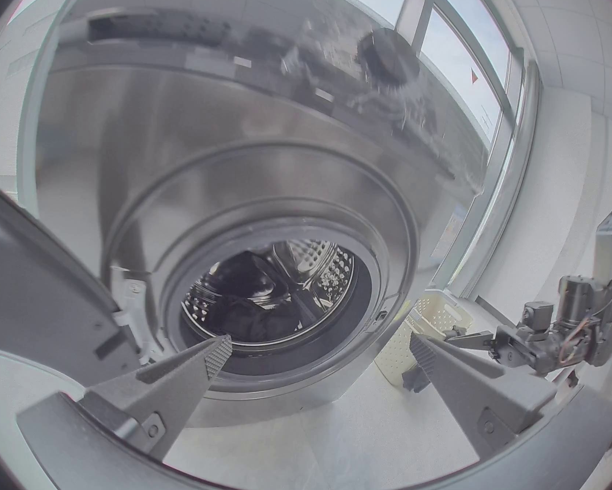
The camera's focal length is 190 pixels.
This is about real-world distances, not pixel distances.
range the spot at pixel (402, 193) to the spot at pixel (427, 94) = 120mm
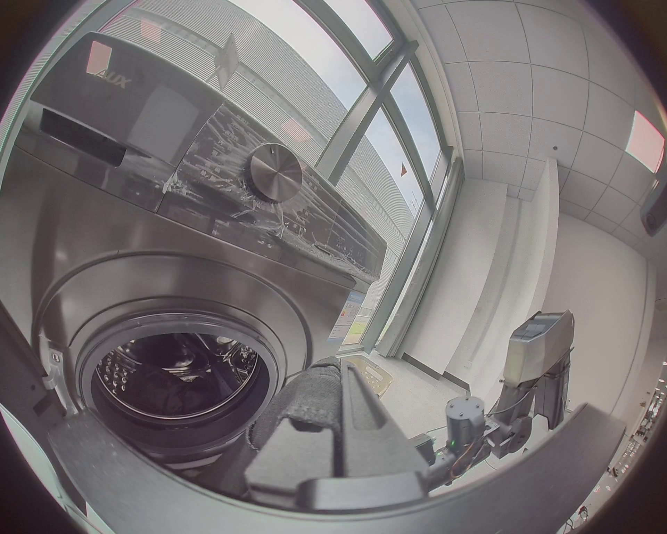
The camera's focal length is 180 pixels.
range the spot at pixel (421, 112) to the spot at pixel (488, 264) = 1972mm
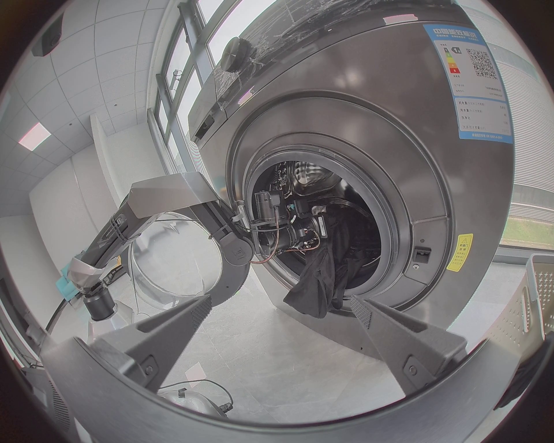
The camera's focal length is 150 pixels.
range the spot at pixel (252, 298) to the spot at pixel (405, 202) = 811mm
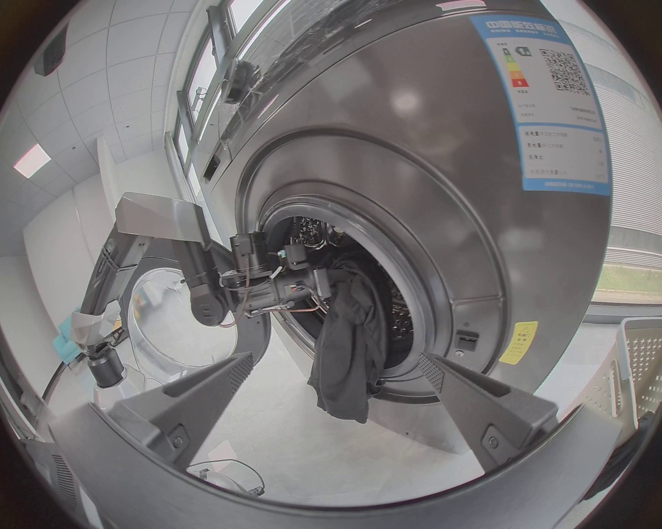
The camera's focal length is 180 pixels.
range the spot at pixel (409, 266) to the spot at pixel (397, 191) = 64mm
